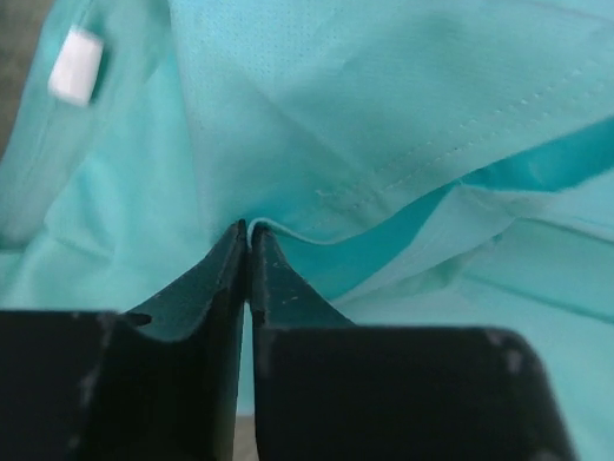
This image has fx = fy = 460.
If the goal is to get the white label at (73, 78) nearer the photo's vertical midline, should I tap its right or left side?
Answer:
left
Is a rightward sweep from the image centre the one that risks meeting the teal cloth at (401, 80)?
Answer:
yes
